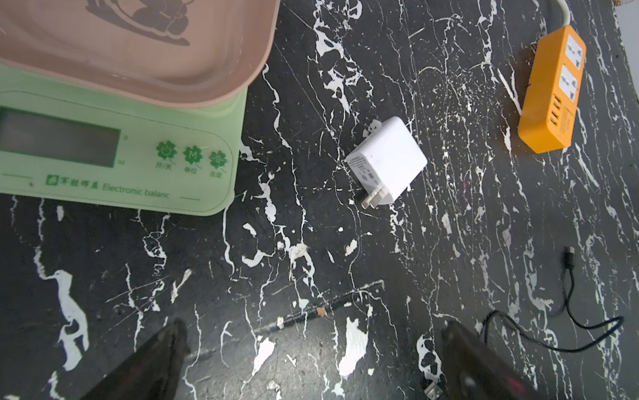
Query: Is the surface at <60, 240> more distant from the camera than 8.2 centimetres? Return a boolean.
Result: True
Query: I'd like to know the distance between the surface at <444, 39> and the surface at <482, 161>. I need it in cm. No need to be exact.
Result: 13 centimetres.
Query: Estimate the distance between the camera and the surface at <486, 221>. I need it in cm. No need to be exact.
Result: 30 centimetres.
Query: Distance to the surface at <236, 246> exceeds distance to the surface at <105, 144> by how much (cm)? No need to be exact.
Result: 4 centimetres.
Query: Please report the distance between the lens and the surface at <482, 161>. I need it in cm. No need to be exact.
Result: 30 centimetres.
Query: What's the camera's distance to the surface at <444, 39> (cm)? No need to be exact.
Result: 29 centimetres.
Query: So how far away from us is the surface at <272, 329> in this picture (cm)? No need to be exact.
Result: 20 centimetres.
